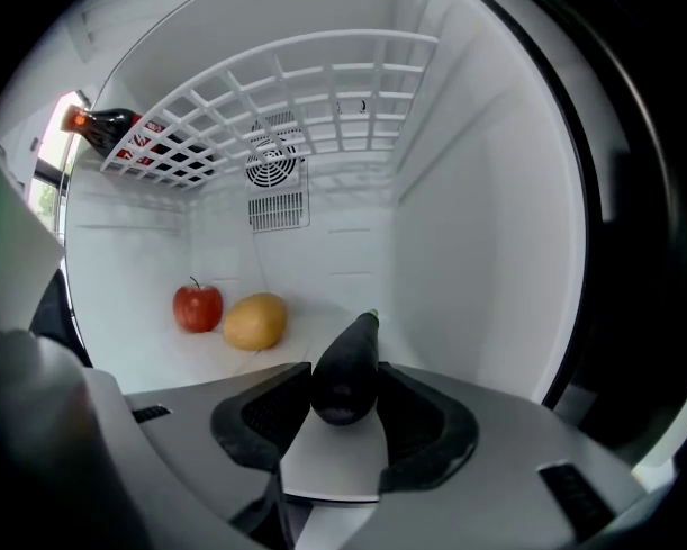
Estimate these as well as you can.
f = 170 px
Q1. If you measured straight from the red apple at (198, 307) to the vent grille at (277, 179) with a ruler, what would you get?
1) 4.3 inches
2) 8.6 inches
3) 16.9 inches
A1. 2

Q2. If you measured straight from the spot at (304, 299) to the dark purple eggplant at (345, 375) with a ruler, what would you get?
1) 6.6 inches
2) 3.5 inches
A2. 1

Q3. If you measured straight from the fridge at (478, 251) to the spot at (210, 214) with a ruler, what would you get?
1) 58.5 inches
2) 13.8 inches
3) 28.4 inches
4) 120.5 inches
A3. 2

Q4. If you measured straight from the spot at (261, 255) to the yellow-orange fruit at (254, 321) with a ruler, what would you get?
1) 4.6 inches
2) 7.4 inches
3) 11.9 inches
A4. 1

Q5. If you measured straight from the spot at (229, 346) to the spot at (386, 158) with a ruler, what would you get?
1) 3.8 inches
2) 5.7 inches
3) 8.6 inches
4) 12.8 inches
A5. 4

